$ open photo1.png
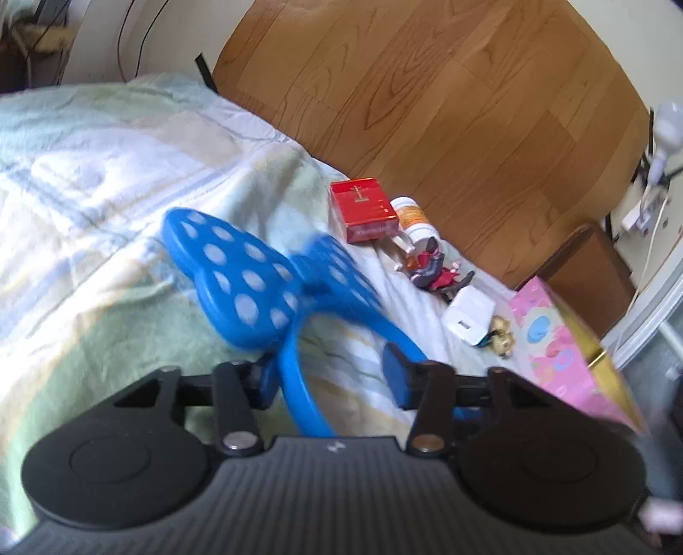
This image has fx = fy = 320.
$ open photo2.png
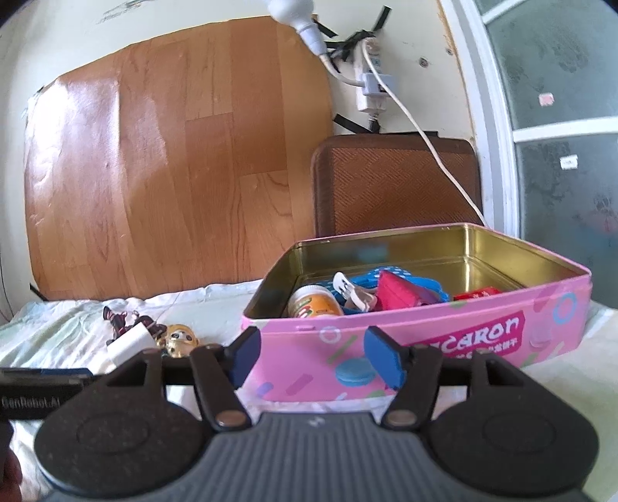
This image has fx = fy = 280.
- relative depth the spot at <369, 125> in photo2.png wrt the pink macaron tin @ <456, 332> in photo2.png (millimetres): 328
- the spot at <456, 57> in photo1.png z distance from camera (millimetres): 399
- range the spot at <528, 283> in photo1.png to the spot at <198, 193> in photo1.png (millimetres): 545
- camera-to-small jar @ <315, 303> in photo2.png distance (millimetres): 245
